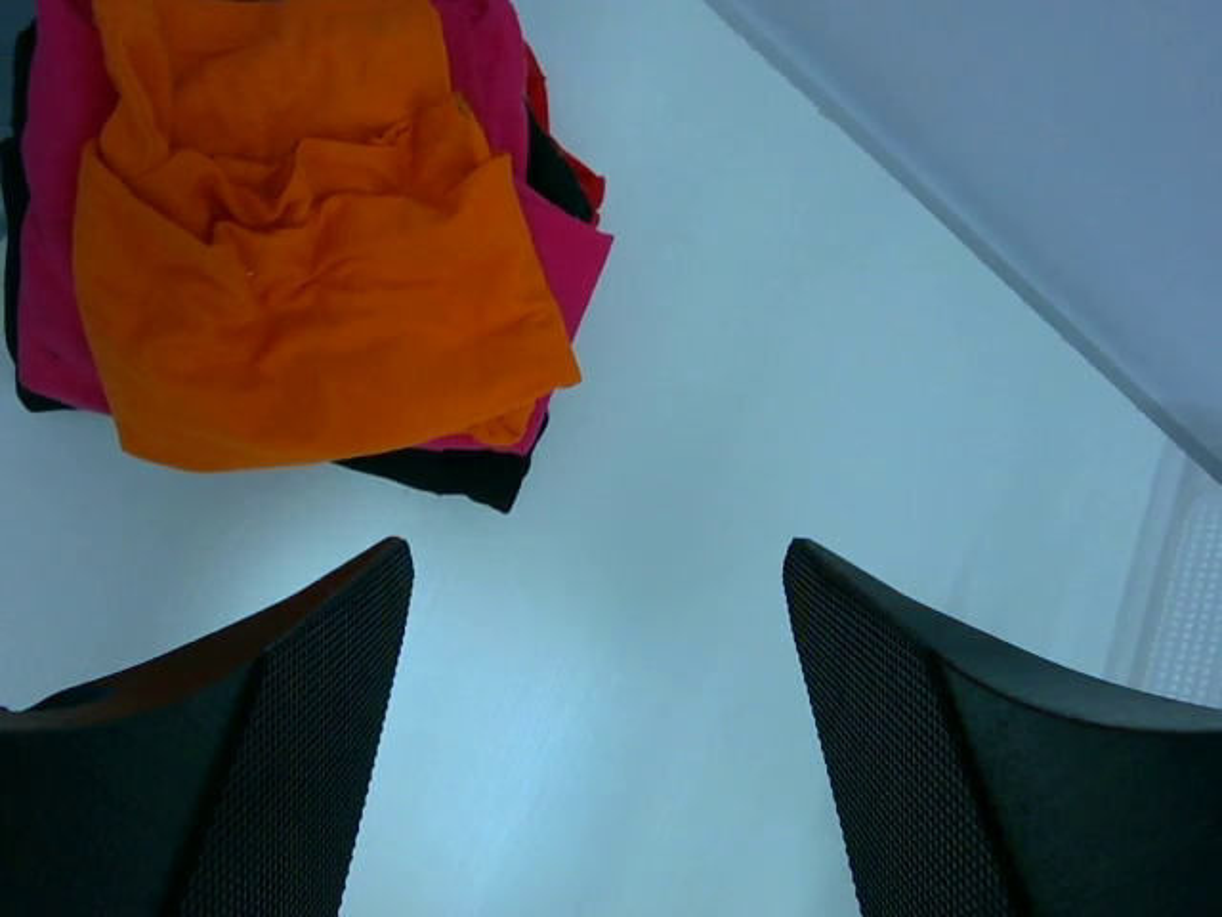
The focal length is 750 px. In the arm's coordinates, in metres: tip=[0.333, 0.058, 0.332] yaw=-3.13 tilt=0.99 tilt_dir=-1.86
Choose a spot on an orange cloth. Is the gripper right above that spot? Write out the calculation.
Orange cloth: at (312, 285)
Going straight down, the gripper lands at: (377, 518)
Error right in the picture ~ -0.043 m
Error up in the picture ~ 0.104 m
Picture right, in the arm's axes = (cos(yaw), sin(yaw)) = (cos(-3.13), sin(-3.13)) = (-1.000, -0.012)
Picture up, in the arm's axes = (-sin(yaw), cos(yaw)) = (0.012, -1.000)
Move = error right * picture right + error up * picture up = -0.043 * (-1.000, -0.012) + 0.104 * (0.012, -1.000) = (0.044, -0.103) m
Target = tip + move = (0.333, 0.058) + (0.044, -0.103) = (0.377, -0.045) m
Length of the move = sqrt(0.044**2 + (-0.103)**2) = 0.112 m
Lined up (within 0.02 m)? 0.112 >= 0.02, so no
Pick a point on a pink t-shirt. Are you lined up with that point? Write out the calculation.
Pink t-shirt: at (69, 85)
Going straight down, the gripper lands at: (377, 518)
Error right in the picture ~ -0.129 m
Error up in the picture ~ 0.165 m
Picture right, in the arm's axes = (cos(yaw), sin(yaw)) = (cos(-3.13), sin(-3.13)) = (-1.000, -0.012)
Picture up, in the arm's axes = (-sin(yaw), cos(yaw)) = (0.012, -1.000)
Move = error right * picture right + error up * picture up = -0.129 * (-1.000, -0.012) + 0.165 * (0.012, -1.000) = (0.131, -0.163) m
Target = tip + move = (0.333, 0.058) + (0.131, -0.163) = (0.464, -0.105) m
Length of the move = sqrt(0.131**2 + (-0.163)**2) = 0.209 m
Lined up (within 0.02 m)? 0.209 >= 0.02, so no
